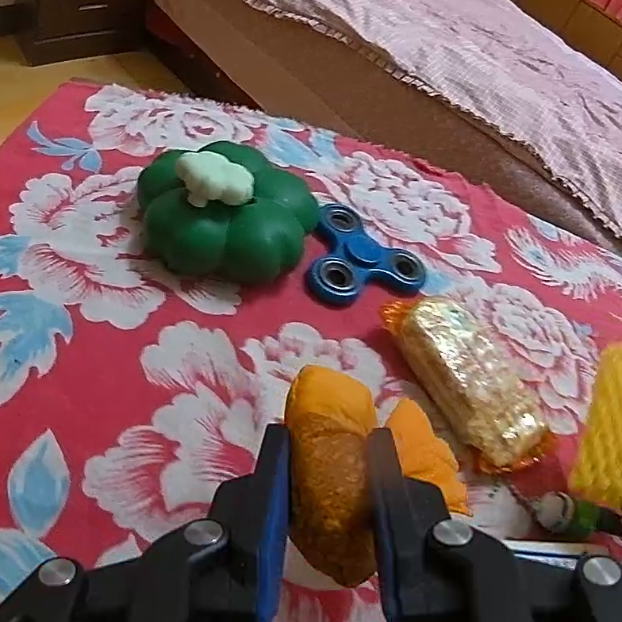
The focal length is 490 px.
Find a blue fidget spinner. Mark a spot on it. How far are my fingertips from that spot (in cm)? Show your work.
Where the fingertips would meet: pixel (334, 443), depth ~ 13.1 cm
Blue fidget spinner: pixel (356, 261), depth ~ 25.8 cm
Forward = object depth - fingertip depth = 25.8 - 13.1 = 12.7 cm
Right of the fingertips ~ 1.1 cm
Down from the fingertips ~ -6.4 cm
Distance = sqrt(forward**2 + right**2 + down**2) = sqrt(12.7**2 + 1.1**2 + (-6.4)**2) = 14.3 cm
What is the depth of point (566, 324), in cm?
31.0
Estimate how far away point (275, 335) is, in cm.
22.0
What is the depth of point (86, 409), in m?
0.166
